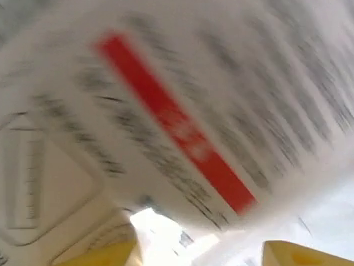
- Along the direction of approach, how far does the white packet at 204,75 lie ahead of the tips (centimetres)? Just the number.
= 2.1
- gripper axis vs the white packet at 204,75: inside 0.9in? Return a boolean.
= false
